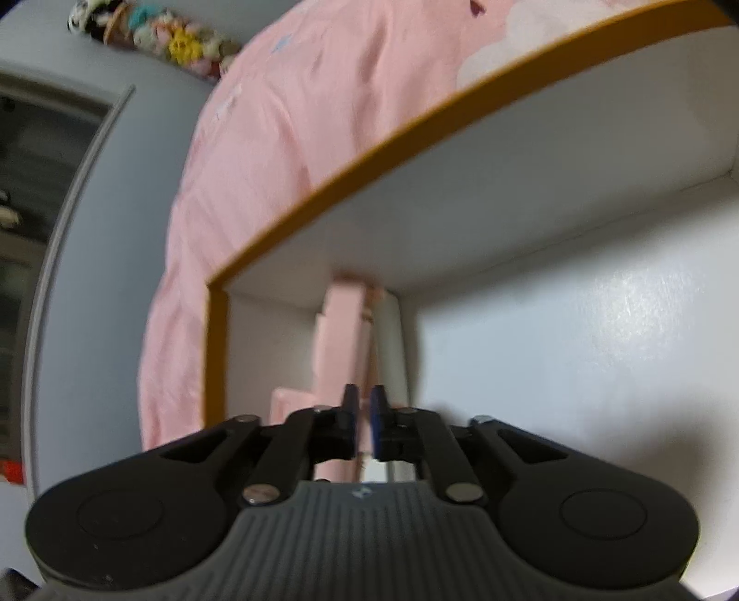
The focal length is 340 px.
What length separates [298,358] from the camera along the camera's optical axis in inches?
9.26

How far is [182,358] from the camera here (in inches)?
15.76

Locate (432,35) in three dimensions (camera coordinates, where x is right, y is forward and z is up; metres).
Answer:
(0.044, 0.169, 0.178)

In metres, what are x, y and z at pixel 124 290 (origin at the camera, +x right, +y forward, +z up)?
(-0.939, 1.115, 0.078)

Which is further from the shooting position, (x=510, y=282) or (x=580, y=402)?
(x=510, y=282)

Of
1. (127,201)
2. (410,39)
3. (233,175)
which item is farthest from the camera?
(127,201)

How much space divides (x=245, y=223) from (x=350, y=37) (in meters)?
0.18

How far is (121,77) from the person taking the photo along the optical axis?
110.5cm

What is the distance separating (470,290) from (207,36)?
1.96 meters

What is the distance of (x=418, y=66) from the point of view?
0.18m

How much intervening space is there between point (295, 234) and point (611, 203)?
0.15 meters

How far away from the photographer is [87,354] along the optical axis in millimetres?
962

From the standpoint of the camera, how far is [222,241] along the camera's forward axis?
303mm

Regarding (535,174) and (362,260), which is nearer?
(535,174)

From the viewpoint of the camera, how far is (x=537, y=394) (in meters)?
0.16

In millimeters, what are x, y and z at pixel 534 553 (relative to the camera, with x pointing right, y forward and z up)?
(27, 40, -39)

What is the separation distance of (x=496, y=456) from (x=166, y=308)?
568mm

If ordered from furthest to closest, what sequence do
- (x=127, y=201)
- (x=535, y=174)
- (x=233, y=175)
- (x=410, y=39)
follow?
(x=127, y=201), (x=233, y=175), (x=410, y=39), (x=535, y=174)

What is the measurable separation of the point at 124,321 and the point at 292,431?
4.451ft

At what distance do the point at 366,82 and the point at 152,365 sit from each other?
53.5cm

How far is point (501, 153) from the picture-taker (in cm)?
10.8

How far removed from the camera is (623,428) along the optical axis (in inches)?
4.85

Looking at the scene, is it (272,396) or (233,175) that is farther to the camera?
(233,175)
